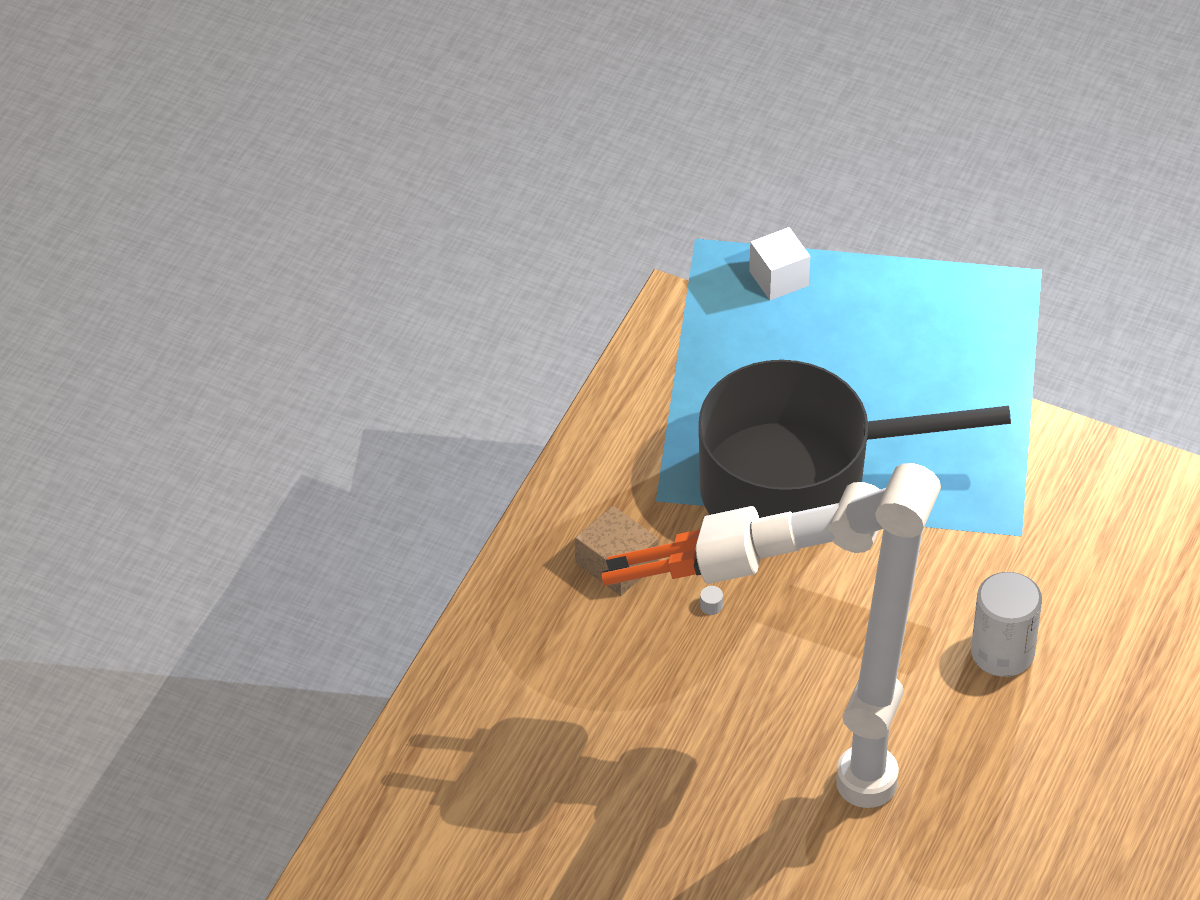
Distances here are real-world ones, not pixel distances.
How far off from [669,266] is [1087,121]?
0.72 metres

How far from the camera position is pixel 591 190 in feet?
20.22

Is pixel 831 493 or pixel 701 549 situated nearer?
pixel 701 549

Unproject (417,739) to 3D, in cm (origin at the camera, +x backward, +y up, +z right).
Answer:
(-456.6, -33.0, -20.8)

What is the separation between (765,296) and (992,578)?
0.59 metres

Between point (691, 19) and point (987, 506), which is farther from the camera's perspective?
point (691, 19)

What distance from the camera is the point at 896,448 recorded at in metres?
4.84

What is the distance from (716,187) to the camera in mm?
6165

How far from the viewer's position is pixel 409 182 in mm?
6174

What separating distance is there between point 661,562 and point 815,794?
35.2cm

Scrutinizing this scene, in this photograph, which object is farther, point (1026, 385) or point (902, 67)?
point (902, 67)

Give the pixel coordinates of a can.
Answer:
(1006, 624)

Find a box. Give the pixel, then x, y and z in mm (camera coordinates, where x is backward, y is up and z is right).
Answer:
[611,541], at (-4685, -107, 13)

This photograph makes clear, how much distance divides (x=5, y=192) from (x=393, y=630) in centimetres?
105.2

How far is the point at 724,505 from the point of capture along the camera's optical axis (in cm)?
472.2

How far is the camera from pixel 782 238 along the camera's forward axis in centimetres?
498.4

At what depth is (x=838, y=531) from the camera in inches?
170.14

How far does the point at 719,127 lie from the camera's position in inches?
245.96

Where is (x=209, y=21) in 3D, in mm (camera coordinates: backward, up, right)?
(-6401, 686, -625)
